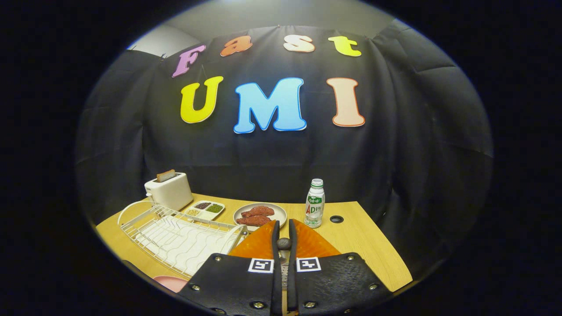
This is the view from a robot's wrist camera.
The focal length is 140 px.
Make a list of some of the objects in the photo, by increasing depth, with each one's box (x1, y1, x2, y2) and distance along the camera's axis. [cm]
white bottle: [304, 179, 325, 228]; 39.7 cm
white toaster: [144, 172, 193, 211]; 46.0 cm
white divided food tray: [184, 200, 225, 220]; 46.6 cm
round white plate: [233, 203, 287, 232]; 50.4 cm
colorful letter cutout: [327, 78, 365, 127]; 56.3 cm
colorful letter cutout: [234, 78, 306, 133]; 57.4 cm
colorful letter cutout: [180, 76, 223, 123]; 62.2 cm

